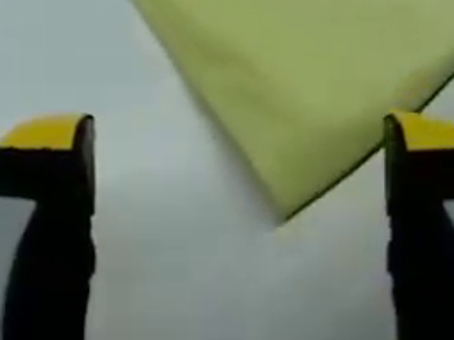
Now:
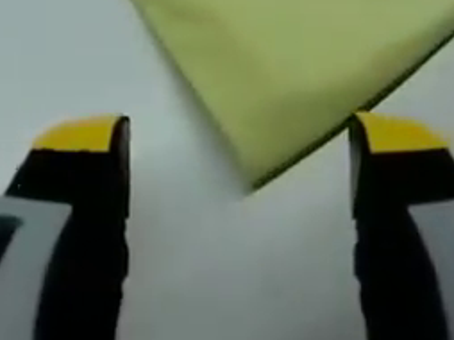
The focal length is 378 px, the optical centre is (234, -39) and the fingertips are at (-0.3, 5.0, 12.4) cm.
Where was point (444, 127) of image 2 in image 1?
out of view
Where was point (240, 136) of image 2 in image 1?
[270, 171]
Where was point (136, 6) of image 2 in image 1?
[163, 44]
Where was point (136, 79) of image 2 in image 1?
[164, 116]
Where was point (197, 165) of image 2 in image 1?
[228, 198]
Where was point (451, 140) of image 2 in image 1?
out of view
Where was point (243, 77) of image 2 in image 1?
[271, 113]
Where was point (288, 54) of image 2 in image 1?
[314, 89]
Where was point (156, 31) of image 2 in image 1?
[185, 70]
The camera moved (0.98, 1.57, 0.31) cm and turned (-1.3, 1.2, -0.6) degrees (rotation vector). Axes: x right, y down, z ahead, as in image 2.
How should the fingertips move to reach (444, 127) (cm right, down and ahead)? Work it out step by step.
Same point in image 1: out of view, so can't triangulate
Depth ~ 16.9 cm
Right of the camera ~ 11.5 cm
Down from the camera ~ 9.1 cm
Offset = (right, down, depth) - fingertips = (11.5, 9.1, 16.9) - (-0.3, 5.0, 12.4) = (11.8, 4.1, 4.5) cm
Between the fingers? no
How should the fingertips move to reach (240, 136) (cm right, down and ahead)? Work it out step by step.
Same point in image 1: (270, 171)
Lens distortion: too large to triangulate
Depth ~ 15.0 cm
Right of the camera ~ 0.2 cm
Down from the camera ~ 7.5 cm
Offset = (right, down, depth) - fingertips = (0.2, 7.5, 15.0) - (-0.3, 5.0, 12.4) = (0.5, 2.5, 2.6) cm
Between the fingers? no
